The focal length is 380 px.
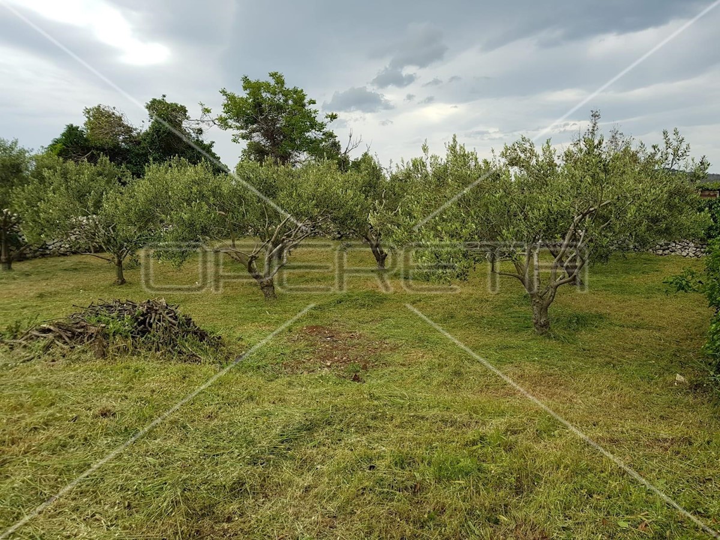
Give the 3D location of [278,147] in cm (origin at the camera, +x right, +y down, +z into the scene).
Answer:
(-1007, -1508, 4616)

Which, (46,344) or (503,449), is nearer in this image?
(503,449)

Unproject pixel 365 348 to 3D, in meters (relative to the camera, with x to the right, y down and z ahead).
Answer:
(0.18, 2.73, 13.08)

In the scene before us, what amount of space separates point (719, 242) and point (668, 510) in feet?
25.1

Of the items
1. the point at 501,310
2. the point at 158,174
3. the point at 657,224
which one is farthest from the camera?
the point at 158,174

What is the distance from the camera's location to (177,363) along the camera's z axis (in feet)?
31.0

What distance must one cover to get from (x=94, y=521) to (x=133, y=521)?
1.40ft

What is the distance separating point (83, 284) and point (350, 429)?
23.5m

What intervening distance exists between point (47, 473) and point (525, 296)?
66.3 ft

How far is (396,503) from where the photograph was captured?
498 centimetres

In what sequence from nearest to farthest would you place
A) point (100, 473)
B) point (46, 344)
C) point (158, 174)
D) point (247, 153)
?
1. point (100, 473)
2. point (46, 344)
3. point (158, 174)
4. point (247, 153)

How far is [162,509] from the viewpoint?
15.3 feet

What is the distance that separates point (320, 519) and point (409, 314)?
13.1m

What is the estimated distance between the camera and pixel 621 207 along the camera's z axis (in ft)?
41.3

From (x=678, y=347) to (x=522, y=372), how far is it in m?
6.46

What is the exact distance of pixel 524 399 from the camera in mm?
8906

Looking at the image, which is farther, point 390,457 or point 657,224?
point 657,224

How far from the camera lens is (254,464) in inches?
223

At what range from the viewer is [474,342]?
1376cm

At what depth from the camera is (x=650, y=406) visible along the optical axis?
8898 millimetres

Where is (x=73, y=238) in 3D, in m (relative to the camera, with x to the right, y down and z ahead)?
(-19.64, -2.16, 25.73)

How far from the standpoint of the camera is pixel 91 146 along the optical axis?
42344 mm
